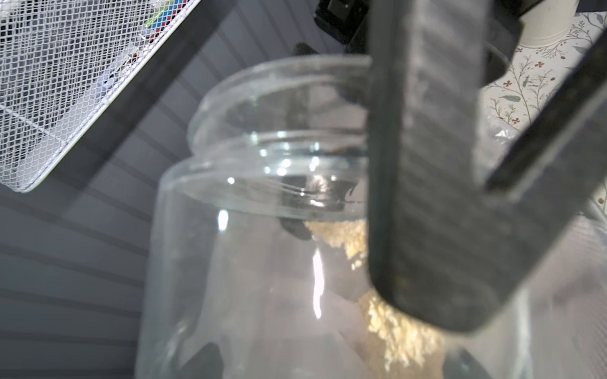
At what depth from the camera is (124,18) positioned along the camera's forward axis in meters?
0.38

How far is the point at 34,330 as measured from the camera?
0.46 m

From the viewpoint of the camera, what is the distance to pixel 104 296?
51.2cm

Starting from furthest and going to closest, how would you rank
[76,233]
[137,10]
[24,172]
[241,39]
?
1. [241,39]
2. [76,233]
3. [137,10]
4. [24,172]

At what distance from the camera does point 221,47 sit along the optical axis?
53.9 cm

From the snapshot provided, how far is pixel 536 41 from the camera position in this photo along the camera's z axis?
19.58 inches

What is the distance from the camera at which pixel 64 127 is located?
332 millimetres

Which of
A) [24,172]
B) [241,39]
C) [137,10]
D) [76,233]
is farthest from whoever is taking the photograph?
[241,39]

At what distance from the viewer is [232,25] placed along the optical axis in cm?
54.1

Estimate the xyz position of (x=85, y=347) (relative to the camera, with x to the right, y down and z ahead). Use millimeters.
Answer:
(-389, 269, 515)

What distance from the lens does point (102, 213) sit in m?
0.47

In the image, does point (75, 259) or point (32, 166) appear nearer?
point (32, 166)

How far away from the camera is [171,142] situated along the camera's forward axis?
0.52 m

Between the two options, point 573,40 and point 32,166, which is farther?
point 573,40

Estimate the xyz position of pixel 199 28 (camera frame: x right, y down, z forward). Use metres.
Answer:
(-0.176, -0.260, 0.503)

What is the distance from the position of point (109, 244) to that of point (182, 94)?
0.27 meters

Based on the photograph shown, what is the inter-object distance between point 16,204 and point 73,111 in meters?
0.17

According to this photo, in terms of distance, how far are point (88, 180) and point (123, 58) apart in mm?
196

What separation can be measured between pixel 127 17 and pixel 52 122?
0.498 ft

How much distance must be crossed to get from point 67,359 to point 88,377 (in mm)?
63

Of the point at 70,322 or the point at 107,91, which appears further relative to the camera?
the point at 70,322

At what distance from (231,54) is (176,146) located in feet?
0.65

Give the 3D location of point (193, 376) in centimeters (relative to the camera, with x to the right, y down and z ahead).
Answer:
(-3.0, 4.8, 7.5)
